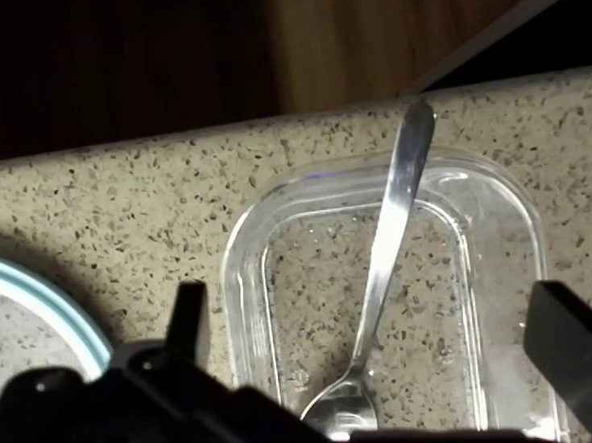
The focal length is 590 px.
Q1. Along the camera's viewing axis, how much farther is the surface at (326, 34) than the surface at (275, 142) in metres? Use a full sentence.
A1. Compared with the surface at (275, 142), the surface at (326, 34) is farther from the lens by 0.82 m.

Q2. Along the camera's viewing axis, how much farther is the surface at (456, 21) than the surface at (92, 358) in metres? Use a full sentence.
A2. Compared with the surface at (92, 358), the surface at (456, 21) is farther from the lens by 0.86 m.

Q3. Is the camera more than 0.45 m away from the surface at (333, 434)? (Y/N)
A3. N

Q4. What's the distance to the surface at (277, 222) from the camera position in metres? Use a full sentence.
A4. From the viewpoint of this photo, the surface at (277, 222) is 0.29 m away.

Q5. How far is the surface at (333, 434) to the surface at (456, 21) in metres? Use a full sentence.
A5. Measured point to point, the surface at (333, 434) and the surface at (456, 21) are 1.00 m apart.

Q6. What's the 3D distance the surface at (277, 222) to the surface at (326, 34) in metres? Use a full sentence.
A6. Going straight from the surface at (277, 222) to the surface at (326, 34) covers 0.89 m.

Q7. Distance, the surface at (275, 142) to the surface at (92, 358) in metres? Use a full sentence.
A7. The segment joining the surface at (275, 142) and the surface at (92, 358) has a length of 0.13 m.

